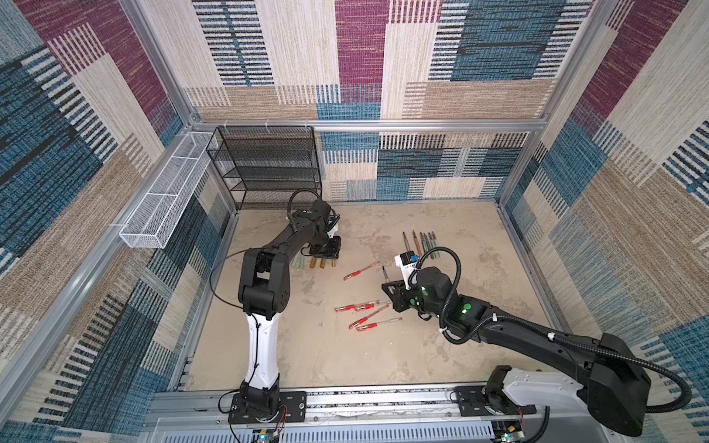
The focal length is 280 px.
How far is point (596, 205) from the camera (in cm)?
77.0
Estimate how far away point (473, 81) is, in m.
0.87
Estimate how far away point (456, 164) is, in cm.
112.6
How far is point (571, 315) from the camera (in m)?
0.88
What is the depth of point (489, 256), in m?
1.05
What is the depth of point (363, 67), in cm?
82.5
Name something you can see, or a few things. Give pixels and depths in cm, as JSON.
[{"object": "white wire mesh basket", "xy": [149, 223], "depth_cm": 71.3}, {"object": "red gel pen", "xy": [355, 308], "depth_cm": 92.1}, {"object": "red gel pen diagonal", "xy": [363, 319], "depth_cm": 89.7}]
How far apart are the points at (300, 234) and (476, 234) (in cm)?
74.6
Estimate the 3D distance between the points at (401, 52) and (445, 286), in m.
0.66
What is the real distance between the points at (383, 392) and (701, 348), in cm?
67.9
